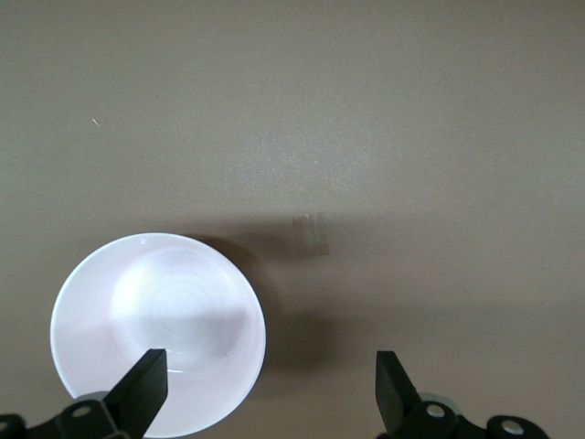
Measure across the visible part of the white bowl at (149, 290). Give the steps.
Actual span ~ 11.9 cm
Opposite edges: (65, 281), (254, 381)
Span in the image = sqrt((254 - 65)**2 + (381 - 281)**2) = 214 px
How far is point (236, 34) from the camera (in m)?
0.228
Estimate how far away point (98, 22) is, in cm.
22.5
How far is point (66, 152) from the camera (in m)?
0.229
